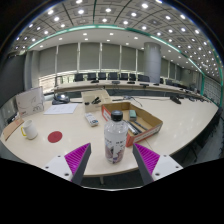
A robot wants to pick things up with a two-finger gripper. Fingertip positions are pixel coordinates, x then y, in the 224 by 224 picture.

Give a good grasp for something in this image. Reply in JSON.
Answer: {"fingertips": [[126, 118], [137, 117]]}

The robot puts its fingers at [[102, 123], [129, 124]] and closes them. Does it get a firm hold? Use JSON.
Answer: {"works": true}

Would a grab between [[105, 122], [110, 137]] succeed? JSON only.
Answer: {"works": false, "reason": "slips"}

